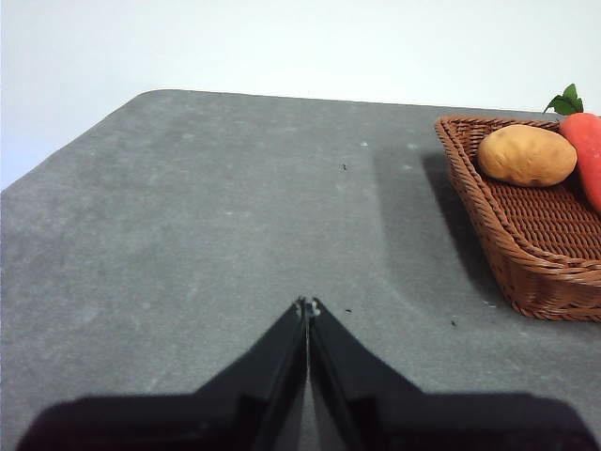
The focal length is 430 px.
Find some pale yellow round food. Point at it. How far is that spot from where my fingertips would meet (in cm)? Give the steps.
Where the fingertips would meet: pixel (307, 312), depth: about 13.3 cm
Pale yellow round food: pixel (522, 155), depth: about 42.4 cm
Ahead = object depth - fingertip depth = 42.4 - 13.3 = 29.1 cm
Right of the fingertips: about 21.3 cm
Down from the fingertips: about -9.7 cm
Distance = sqrt(ahead^2 + right^2 + down^2) = sqrt(29.1^2 + 21.3^2 + (-9.7)^2) = 37.3 cm
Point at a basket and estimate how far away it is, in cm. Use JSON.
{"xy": [539, 234], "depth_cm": 37.7}
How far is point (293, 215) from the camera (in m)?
0.401
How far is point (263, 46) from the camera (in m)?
0.692
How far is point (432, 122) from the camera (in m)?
0.652
